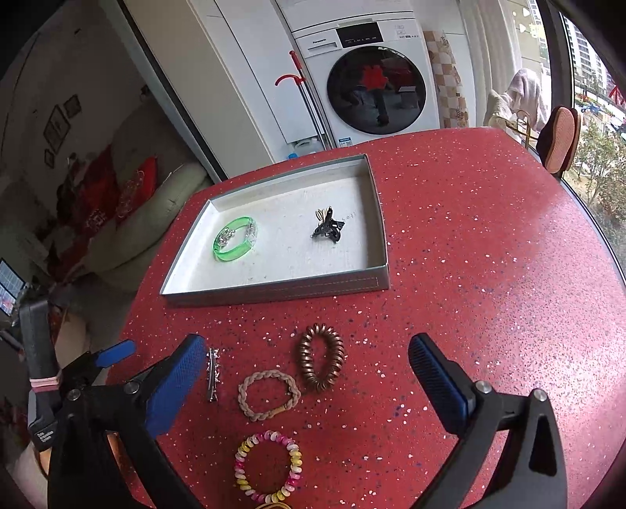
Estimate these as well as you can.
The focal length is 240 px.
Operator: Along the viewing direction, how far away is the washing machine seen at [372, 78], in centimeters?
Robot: Estimated at 85.6 centimeters.
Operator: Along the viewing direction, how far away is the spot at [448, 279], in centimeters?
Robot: Estimated at 20.2 centimeters.
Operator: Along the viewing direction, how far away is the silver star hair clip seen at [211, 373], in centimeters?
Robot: Estimated at 22.3 centimeters.
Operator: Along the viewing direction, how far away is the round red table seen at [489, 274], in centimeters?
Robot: Estimated at 18.6 centimeters.
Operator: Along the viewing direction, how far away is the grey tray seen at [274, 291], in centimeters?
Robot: Estimated at 24.0 centimeters.
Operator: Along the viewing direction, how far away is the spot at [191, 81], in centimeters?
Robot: Estimated at 69.3 centimeters.
